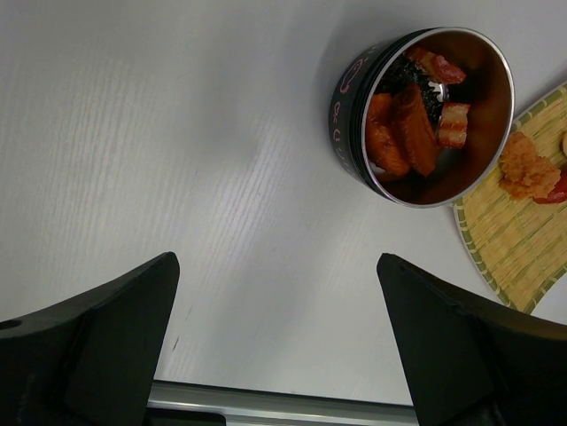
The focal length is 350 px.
the surface at (491, 55)/the surface at (212, 399) closer to camera = surface at (491, 55)
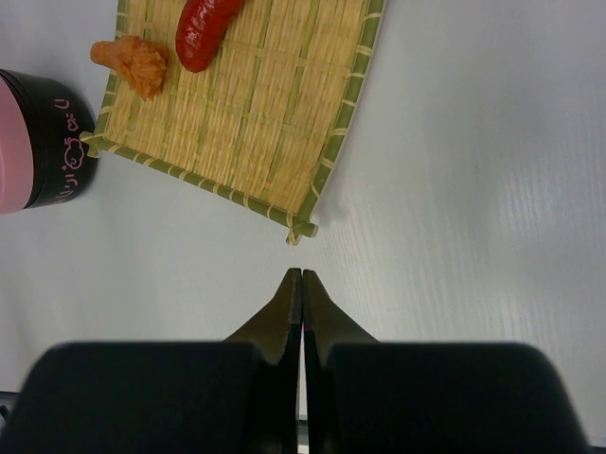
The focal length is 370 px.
the surface at (304, 323)/the surface at (455, 224) closer to camera = surface at (304, 323)
